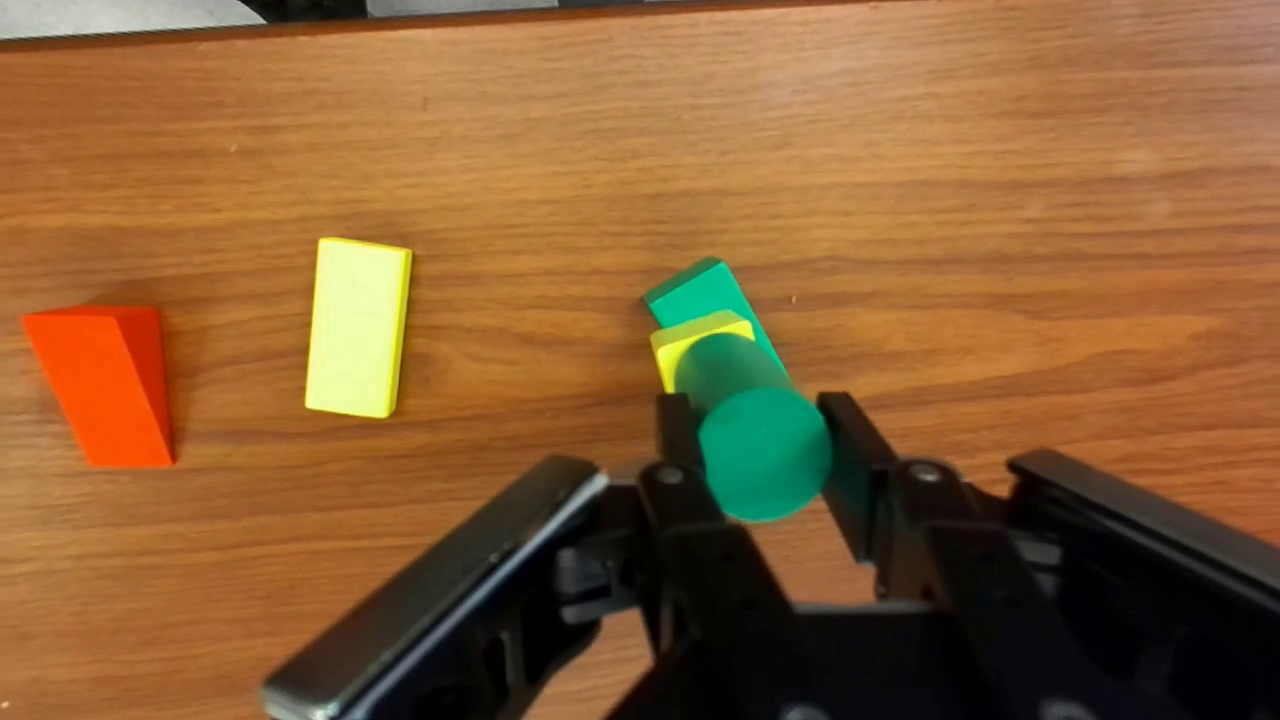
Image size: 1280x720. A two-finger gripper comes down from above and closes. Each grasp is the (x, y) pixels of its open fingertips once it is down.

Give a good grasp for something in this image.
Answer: [[292, 313], [437, 338]]

